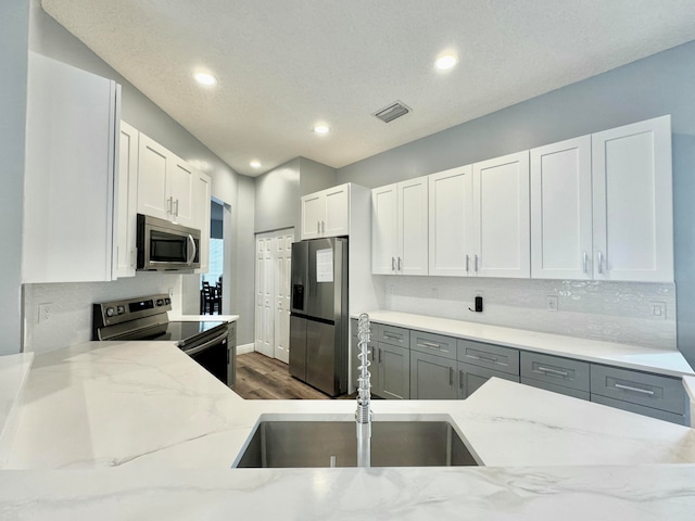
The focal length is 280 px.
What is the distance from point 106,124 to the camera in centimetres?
140

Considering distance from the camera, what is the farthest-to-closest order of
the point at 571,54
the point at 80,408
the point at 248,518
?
the point at 571,54 > the point at 80,408 > the point at 248,518

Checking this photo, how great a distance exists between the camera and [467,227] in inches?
102

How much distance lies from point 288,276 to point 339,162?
181 cm

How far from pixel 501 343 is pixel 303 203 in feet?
9.06

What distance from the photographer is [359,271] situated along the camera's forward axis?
3.28 meters

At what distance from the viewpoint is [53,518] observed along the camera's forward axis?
40cm

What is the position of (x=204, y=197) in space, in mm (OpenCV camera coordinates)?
(-1473, -655, 2938)

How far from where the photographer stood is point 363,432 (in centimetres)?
77

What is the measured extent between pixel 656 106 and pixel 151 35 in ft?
11.2

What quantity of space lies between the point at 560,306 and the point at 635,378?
0.76 m

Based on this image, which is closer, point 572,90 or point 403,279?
point 572,90

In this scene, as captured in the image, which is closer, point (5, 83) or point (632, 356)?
point (5, 83)

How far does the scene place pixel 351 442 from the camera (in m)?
0.96

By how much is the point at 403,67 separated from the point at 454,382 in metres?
2.47

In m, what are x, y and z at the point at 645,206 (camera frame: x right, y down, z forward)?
(1.87, -0.34, 1.79)

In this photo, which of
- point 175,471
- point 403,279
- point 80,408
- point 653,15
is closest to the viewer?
point 175,471

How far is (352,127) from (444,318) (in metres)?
2.25

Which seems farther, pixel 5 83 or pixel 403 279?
pixel 403 279

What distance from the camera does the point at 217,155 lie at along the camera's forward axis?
3873mm

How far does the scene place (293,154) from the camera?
3801mm

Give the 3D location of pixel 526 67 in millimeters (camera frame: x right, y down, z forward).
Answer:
(1317, -1421, 2100)

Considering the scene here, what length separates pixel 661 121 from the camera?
1.72 metres
